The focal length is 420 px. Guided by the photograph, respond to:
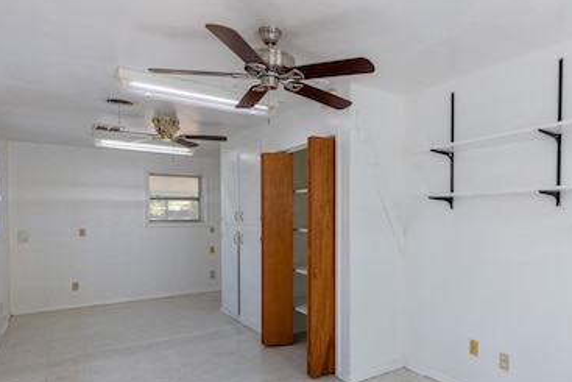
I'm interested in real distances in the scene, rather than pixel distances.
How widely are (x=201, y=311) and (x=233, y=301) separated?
693mm

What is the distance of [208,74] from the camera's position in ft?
7.22

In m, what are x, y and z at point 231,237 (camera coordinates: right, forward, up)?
(-0.66, 5.51, -0.62)

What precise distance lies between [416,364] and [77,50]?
11.0 ft

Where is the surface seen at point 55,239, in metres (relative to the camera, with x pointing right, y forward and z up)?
(-3.22, 6.46, -0.72)

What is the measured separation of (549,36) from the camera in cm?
233

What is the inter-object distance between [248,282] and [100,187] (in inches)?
120

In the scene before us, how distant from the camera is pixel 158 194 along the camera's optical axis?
7.17m

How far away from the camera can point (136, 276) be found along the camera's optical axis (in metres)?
6.87

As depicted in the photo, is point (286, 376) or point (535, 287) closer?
point (535, 287)

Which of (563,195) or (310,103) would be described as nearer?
(563,195)

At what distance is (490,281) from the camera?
2760mm

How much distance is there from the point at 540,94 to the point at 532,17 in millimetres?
587

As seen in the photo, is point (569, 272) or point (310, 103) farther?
point (310, 103)

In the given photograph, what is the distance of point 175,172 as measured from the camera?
7.25 meters

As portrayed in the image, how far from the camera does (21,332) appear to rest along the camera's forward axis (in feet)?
16.9

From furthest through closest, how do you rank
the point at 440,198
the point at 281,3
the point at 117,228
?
the point at 117,228 → the point at 440,198 → the point at 281,3

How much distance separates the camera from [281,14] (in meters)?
2.24

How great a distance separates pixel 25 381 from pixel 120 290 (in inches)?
126

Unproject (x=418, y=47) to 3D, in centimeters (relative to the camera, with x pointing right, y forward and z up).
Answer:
(83, 258, 88)

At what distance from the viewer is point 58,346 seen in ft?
14.9

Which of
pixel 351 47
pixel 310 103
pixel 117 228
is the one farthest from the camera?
pixel 117 228

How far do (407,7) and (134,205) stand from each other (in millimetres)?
5765
